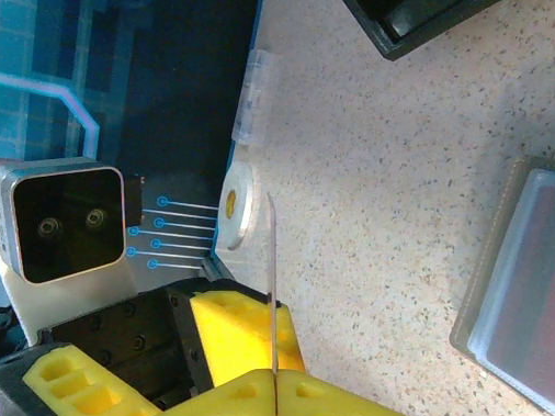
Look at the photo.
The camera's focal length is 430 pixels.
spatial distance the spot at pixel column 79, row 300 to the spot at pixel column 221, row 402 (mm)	131
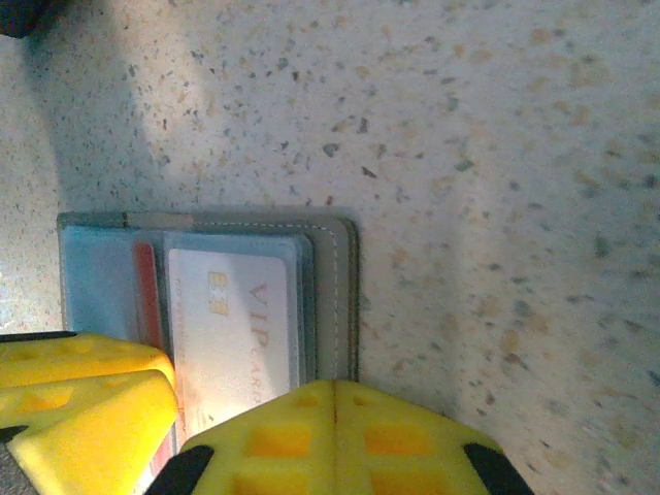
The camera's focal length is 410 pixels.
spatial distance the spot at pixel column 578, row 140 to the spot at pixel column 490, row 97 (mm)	16
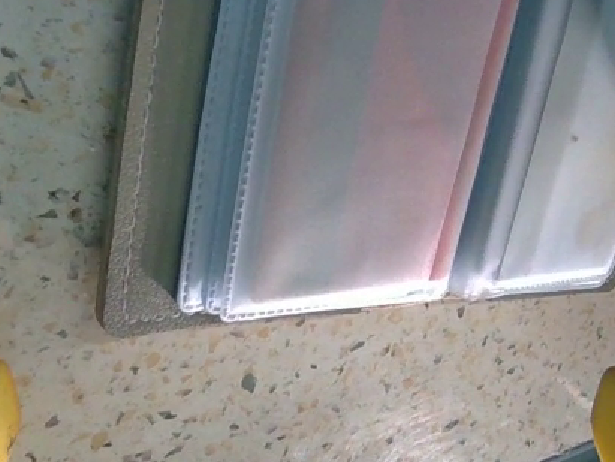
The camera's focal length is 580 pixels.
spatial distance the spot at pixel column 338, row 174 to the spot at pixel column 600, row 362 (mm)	145
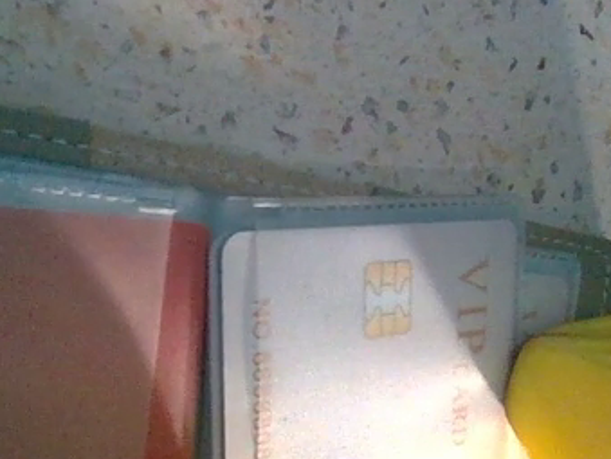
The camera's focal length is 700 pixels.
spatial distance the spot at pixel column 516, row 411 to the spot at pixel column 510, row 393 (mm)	3
